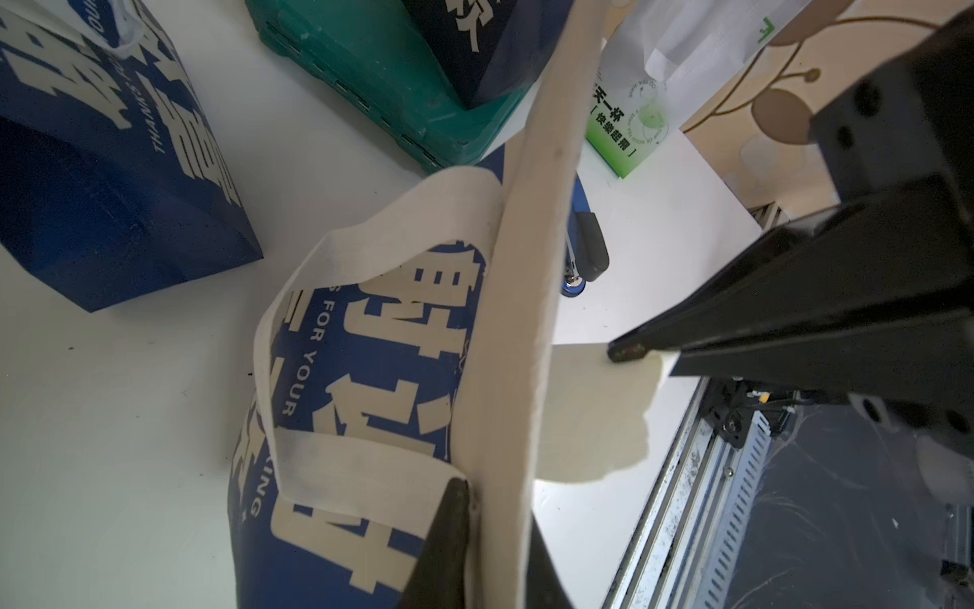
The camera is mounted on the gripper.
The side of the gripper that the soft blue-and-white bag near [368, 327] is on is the left.
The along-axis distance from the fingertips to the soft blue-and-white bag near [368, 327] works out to 87 millimetres.
